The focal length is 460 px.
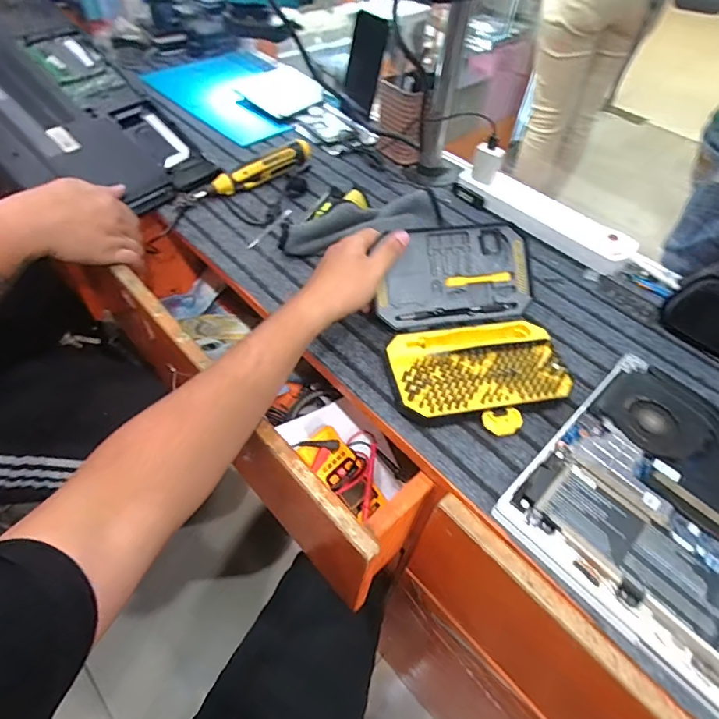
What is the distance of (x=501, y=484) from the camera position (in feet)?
1.371

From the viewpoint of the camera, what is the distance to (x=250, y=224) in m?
0.634

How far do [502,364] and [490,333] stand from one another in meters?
0.055

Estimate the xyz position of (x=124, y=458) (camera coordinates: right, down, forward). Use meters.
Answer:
(-0.166, 0.070, 0.324)

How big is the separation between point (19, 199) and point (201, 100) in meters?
0.493

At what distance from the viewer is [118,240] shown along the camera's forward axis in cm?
56.0

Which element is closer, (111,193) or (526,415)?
(526,415)

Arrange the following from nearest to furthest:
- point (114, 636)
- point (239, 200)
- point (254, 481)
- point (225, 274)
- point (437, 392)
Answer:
point (437, 392), point (254, 481), point (225, 274), point (239, 200), point (114, 636)

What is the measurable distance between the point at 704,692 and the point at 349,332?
1.357 ft

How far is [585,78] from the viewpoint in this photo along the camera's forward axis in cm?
156.1

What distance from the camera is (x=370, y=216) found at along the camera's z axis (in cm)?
62.4

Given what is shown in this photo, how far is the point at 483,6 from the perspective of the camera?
5.787 ft

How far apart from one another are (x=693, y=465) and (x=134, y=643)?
1.069m

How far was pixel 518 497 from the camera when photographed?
15.48 inches

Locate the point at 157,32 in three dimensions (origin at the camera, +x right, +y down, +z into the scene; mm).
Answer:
(-433, -700, 985)

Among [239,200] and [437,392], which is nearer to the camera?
[437,392]

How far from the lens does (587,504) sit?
15.22 inches

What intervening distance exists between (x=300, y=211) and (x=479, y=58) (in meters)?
1.535

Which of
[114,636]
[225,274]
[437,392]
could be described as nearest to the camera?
[437,392]

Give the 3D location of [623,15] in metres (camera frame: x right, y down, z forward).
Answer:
(0.788, -1.027, 1.372)

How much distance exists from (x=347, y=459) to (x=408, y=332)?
0.533 feet

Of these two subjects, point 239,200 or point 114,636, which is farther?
point 114,636

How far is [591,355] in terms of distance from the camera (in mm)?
525
